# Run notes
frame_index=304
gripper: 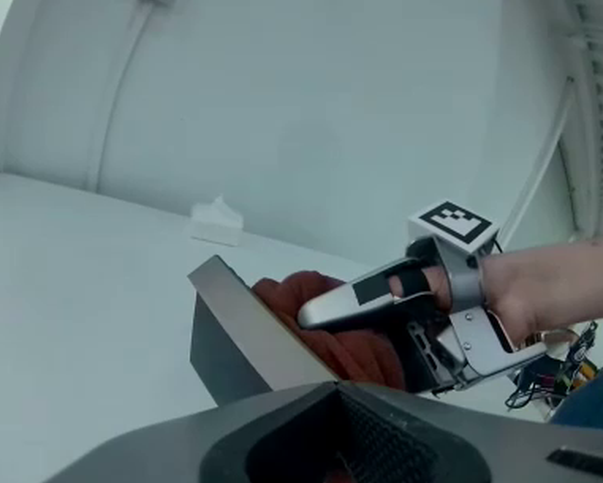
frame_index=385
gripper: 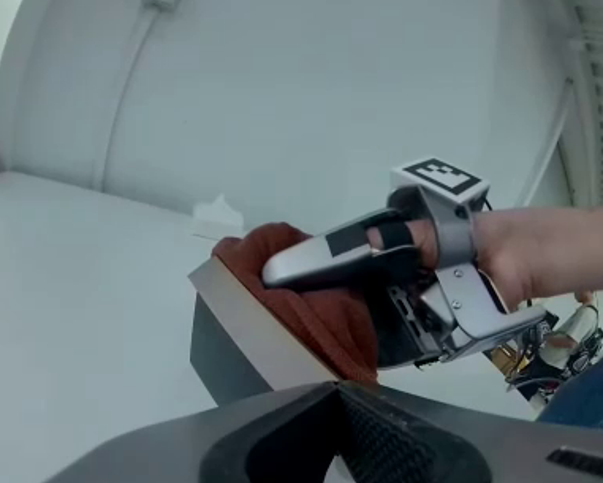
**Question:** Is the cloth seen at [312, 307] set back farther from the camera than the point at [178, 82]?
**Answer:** nope

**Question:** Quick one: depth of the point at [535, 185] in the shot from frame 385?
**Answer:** about 1155 millimeters

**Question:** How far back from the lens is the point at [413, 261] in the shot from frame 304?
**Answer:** about 175 millimeters

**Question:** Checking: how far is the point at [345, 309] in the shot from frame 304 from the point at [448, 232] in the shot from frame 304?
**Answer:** about 104 millimeters

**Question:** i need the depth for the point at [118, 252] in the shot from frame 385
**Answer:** about 317 millimeters

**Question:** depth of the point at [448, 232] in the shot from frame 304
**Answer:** about 171 millimeters

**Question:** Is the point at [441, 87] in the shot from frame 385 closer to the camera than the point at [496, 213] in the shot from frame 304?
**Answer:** yep

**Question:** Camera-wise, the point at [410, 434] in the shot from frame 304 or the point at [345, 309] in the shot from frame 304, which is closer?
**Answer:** the point at [410, 434] in the shot from frame 304

